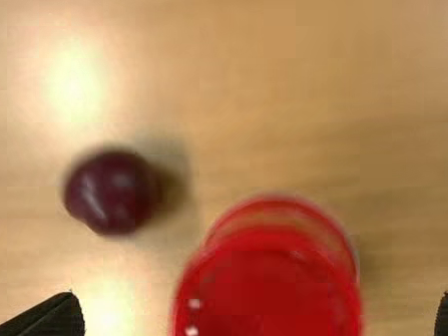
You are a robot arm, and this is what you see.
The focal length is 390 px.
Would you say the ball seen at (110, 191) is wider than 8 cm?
nope

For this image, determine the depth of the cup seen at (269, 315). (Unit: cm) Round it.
12 cm

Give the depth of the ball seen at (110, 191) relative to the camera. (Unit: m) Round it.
0.21 m

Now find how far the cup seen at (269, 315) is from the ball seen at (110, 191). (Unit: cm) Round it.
12 cm

